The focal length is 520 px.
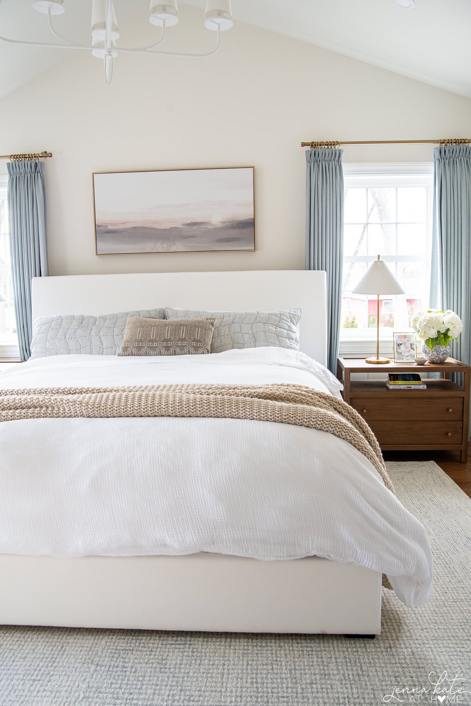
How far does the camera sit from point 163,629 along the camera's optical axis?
1664 millimetres

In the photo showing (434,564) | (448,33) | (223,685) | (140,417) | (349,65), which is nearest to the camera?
(223,685)

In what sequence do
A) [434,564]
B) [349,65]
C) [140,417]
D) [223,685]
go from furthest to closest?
[349,65] → [434,564] → [140,417] → [223,685]

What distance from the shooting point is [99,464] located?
5.28ft

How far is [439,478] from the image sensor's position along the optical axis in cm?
305

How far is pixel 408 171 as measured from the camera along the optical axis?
3.77 meters

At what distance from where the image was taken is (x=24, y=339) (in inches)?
154

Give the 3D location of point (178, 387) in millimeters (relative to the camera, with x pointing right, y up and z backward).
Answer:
(-220, -134, -2010)

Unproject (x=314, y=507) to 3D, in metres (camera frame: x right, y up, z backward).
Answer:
(0.23, -0.45, -1.53)

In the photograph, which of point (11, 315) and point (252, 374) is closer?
point (252, 374)

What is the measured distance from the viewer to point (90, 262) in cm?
396

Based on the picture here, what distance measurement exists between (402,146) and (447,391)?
177 centimetres

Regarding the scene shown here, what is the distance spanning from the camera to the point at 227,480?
1.55 m

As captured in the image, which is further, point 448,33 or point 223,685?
point 448,33

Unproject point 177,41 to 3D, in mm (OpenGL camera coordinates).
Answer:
(-414, 2244, -3768)

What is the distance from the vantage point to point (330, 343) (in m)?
3.80

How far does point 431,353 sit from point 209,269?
168 cm

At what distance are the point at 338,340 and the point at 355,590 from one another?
2.36 metres

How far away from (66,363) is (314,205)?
203 centimetres

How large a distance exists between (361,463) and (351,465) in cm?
5

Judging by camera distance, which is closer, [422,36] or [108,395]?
[108,395]

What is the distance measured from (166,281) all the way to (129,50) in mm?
1843

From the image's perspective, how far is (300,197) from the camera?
12.6 feet
